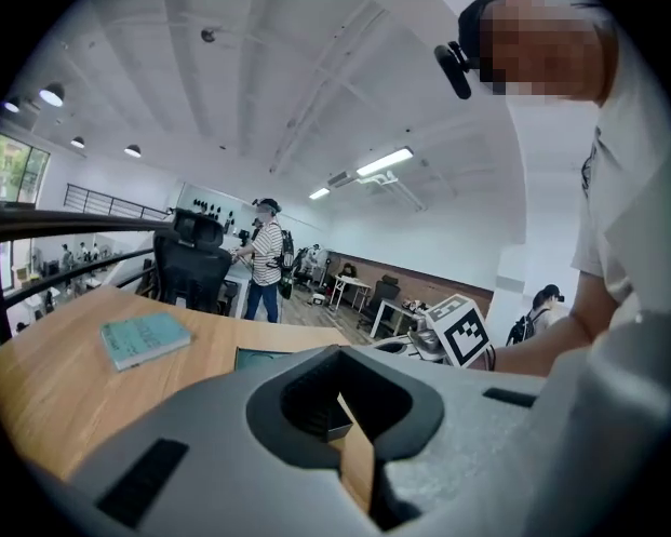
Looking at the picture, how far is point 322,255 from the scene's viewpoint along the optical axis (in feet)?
18.212

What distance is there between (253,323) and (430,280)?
3.109 metres

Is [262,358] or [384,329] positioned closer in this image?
[262,358]

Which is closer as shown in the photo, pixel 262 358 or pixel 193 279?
pixel 262 358

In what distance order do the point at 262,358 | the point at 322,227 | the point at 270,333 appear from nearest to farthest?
the point at 262,358 → the point at 270,333 → the point at 322,227

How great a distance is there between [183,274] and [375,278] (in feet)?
12.491

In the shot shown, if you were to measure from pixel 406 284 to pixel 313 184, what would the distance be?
4234 mm

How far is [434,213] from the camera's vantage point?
298.1 cm

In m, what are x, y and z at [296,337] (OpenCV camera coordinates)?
(-0.176, 0.315, 0.699)

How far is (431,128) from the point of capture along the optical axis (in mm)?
1712

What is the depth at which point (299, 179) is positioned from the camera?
509.8 centimetres

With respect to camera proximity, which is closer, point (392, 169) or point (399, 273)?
point (392, 169)

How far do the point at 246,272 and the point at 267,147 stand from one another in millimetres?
4128

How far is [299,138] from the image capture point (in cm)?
295.0

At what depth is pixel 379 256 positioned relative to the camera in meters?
3.991

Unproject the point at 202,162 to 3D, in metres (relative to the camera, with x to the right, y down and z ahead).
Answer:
(-4.313, -3.448, 3.865)

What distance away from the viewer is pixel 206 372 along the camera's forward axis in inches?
12.72

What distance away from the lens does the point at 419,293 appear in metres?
3.006

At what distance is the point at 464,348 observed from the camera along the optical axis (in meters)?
0.147

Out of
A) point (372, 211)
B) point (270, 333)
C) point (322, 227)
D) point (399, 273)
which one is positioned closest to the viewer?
point (270, 333)

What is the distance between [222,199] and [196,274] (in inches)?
233.95

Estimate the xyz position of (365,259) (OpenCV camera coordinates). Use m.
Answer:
(0.830, -0.238, 4.430)

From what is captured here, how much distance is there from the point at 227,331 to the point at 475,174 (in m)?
3.635
